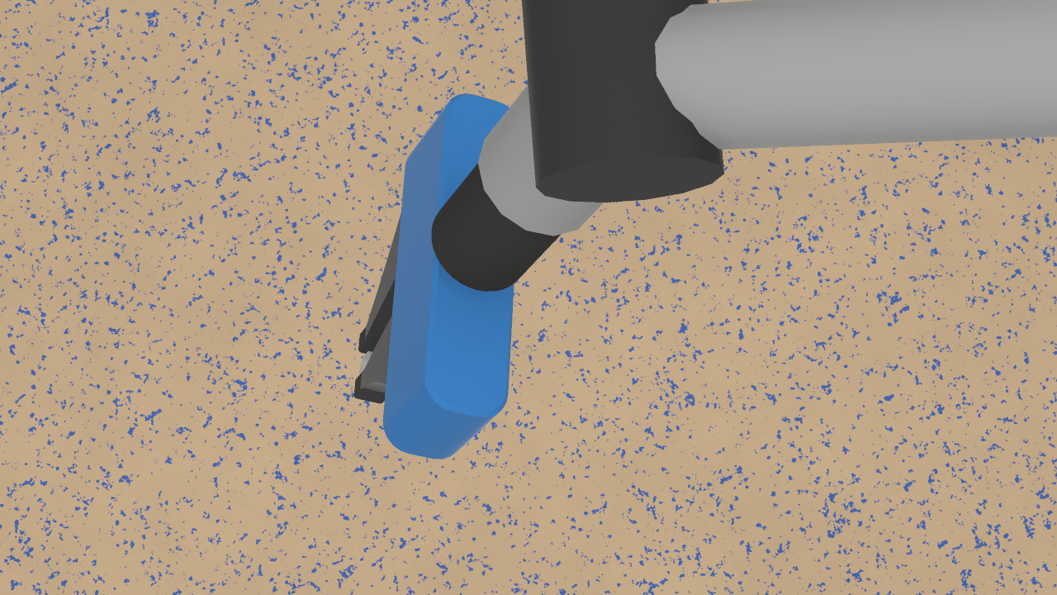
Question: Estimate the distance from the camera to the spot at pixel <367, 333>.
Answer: 85.7 centimetres.

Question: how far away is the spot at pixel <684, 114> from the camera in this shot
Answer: 62.4 centimetres.

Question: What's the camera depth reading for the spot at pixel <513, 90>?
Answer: 101.9 centimetres.

